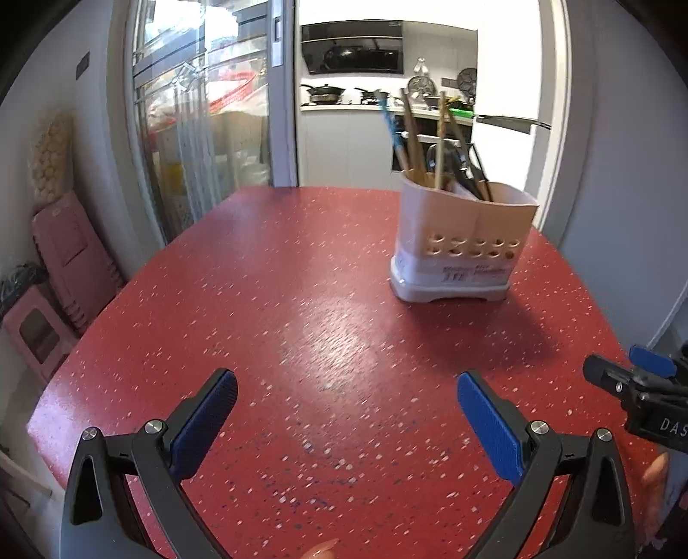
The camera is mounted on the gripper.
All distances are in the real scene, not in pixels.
A straight line from pixel (237, 342) to pixel (353, 232) would be 10 inches long.
Measured in 3D, the distance from pixel (446, 176) to pixel (494, 92) is 39 inches.
Pixel (250, 348) has a depth from the camera of 10 inches.
